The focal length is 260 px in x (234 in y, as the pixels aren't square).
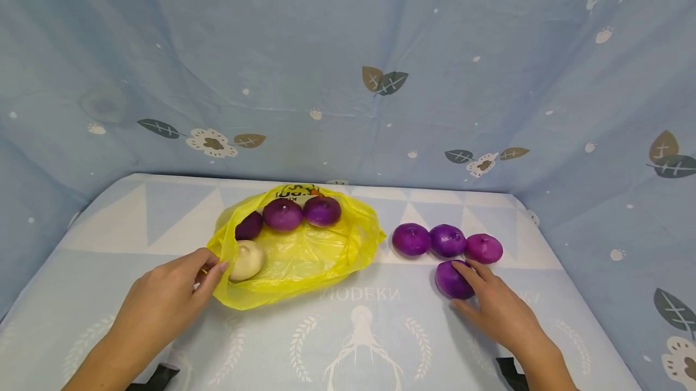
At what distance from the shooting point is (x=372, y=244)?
0.457m

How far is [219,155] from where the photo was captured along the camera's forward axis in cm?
55.8

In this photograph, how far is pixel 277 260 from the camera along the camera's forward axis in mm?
488

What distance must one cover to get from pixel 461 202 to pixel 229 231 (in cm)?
56.0

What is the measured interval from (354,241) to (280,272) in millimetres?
154

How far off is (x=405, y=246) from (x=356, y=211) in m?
0.132

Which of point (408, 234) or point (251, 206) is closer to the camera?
point (251, 206)

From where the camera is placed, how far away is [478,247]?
1.765 feet

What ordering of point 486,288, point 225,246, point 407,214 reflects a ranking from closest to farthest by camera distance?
point 225,246, point 486,288, point 407,214

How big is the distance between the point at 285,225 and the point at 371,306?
9.11 inches

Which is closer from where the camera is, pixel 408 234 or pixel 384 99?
pixel 384 99

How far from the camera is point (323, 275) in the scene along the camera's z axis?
1.559 ft

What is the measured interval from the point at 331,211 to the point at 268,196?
0.470 feet

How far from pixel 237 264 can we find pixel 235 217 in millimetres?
95

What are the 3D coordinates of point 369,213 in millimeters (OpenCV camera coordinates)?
(35, 36, 479)

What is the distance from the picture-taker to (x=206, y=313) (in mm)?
416

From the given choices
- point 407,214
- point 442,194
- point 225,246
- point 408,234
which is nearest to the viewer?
point 225,246

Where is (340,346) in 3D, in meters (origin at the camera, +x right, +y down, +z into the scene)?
(-0.017, 0.270, 0.415)

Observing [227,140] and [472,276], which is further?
[227,140]

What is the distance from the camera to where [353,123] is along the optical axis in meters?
0.506

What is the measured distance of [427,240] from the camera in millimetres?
525

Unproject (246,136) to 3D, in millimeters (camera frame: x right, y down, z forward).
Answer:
(-207, -132, 510)

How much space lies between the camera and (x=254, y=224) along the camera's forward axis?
1.618ft
